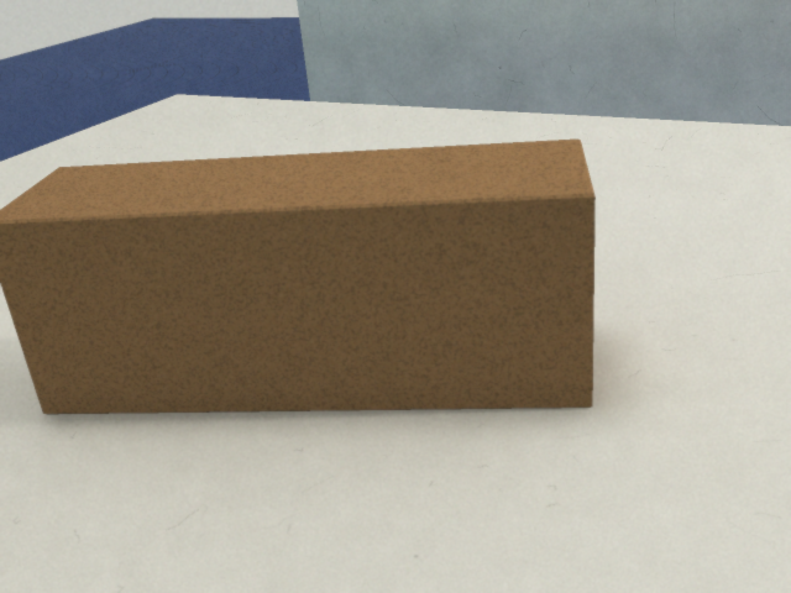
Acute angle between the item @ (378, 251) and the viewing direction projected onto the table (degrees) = 81
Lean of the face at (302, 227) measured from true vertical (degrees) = 0
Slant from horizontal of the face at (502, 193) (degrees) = 2
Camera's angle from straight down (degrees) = 63
